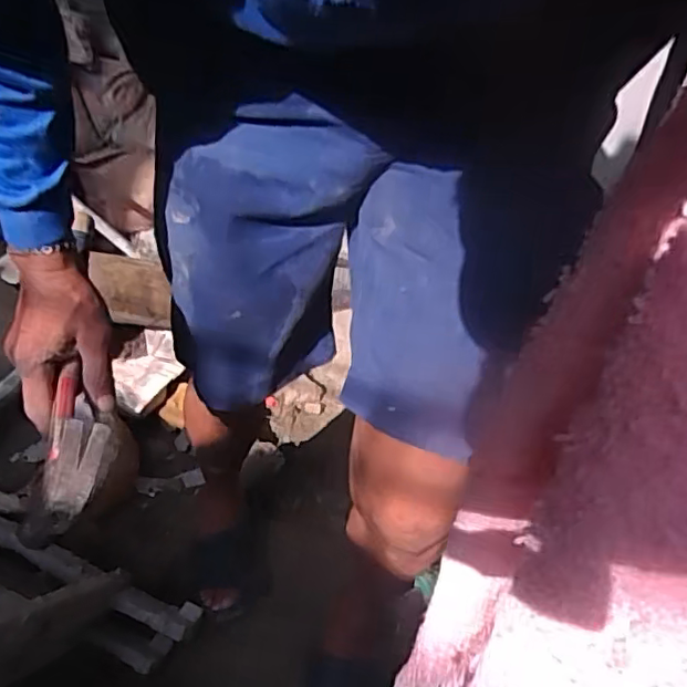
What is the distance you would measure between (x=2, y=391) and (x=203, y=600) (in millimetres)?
556

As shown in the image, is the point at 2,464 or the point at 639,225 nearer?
the point at 639,225

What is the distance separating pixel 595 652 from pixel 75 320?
46.4 cm

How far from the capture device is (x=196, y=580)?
988 millimetres

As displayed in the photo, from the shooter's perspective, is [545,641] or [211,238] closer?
[545,641]

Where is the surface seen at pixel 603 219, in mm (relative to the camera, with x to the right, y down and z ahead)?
(43, -20, 131)

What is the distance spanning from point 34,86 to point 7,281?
48.25 inches

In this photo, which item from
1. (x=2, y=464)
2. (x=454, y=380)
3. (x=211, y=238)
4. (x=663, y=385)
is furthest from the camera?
(x=2, y=464)

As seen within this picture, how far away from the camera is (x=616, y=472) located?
0.109m

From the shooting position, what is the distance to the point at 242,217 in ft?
1.767

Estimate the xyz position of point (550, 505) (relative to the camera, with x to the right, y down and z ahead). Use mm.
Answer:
(35, 30, 120)

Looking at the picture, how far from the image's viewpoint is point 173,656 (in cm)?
86.8

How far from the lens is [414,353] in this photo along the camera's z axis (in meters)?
0.464

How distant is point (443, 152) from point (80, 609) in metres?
0.763

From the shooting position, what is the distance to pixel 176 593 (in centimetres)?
96.4

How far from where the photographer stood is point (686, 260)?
10.2 centimetres

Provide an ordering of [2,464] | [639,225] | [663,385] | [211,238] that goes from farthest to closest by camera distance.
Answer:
1. [2,464]
2. [211,238]
3. [639,225]
4. [663,385]

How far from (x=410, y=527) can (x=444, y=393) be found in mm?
98

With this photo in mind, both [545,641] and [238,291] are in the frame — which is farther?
[238,291]

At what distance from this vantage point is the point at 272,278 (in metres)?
0.571

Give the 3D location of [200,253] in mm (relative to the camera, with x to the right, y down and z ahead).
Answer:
(-128, -73, 570)

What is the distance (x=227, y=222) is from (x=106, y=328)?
13.1 centimetres

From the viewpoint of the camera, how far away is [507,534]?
0.470 ft
